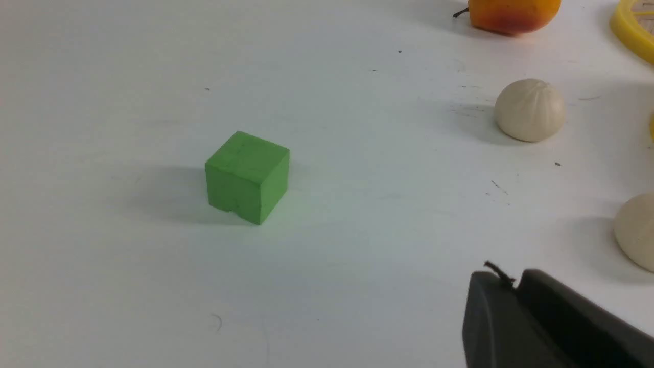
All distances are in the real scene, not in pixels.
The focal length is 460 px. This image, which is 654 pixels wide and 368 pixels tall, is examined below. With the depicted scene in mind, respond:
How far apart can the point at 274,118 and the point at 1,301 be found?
198mm

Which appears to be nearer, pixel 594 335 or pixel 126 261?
pixel 594 335

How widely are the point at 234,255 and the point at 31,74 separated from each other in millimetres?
227

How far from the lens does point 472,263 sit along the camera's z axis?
10.40 inches

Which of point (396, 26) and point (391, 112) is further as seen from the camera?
point (396, 26)

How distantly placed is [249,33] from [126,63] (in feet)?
0.371

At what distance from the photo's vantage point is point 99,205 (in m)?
0.261

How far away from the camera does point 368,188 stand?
298 mm

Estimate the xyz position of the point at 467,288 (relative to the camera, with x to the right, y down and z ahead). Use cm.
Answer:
(7.5, 5.4, 25.2)

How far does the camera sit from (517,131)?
0.348 metres

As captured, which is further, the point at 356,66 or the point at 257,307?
the point at 356,66

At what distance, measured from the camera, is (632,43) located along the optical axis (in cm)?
50.1

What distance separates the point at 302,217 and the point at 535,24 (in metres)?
0.342

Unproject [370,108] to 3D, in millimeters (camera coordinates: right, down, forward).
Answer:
(32, -64, 364)

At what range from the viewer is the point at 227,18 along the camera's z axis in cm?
44.3

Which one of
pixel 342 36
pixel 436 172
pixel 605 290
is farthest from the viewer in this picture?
pixel 342 36

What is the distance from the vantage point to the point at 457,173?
32.1cm

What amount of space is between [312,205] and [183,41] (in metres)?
0.217

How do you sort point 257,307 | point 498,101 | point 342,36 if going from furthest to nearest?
point 342,36 → point 498,101 → point 257,307

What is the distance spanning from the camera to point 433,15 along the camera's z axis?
50.7 cm

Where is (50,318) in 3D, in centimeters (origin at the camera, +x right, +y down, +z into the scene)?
(-12.7, 5.8, 21.1)

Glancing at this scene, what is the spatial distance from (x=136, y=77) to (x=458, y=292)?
0.917ft

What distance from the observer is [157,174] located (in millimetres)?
284
